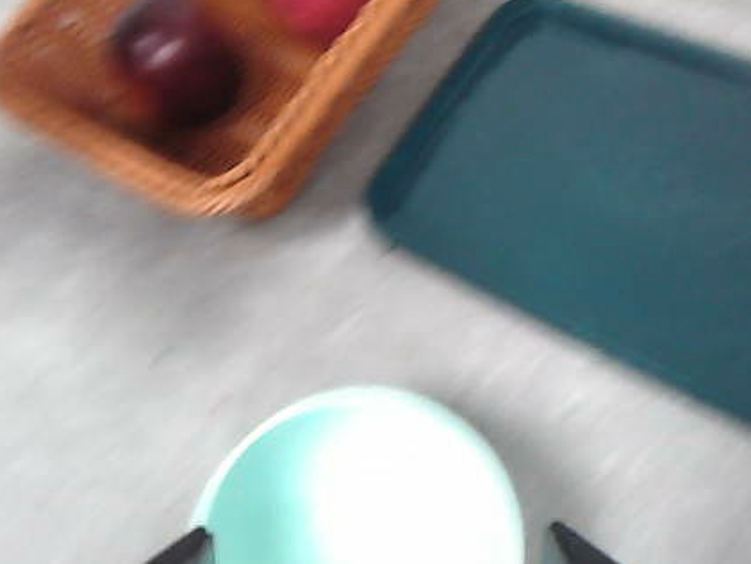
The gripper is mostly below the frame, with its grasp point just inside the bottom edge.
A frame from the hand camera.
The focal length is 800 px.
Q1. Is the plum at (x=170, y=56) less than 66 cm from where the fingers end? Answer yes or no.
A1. Yes.

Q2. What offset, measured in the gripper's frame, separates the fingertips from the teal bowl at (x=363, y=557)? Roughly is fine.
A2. Left 1 cm; down 12 cm; forward 16 cm.

